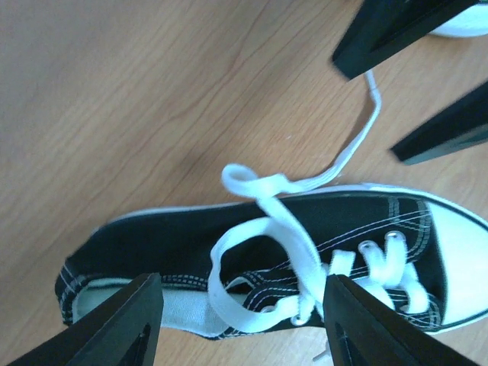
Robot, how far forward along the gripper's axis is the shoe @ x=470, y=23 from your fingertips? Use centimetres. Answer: Around 18 cm.
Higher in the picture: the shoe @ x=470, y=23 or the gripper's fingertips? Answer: The shoe @ x=470, y=23.
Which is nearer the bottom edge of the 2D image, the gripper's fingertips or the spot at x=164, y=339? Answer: The spot at x=164, y=339.
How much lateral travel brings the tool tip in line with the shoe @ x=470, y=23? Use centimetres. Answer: 17 cm to the right.
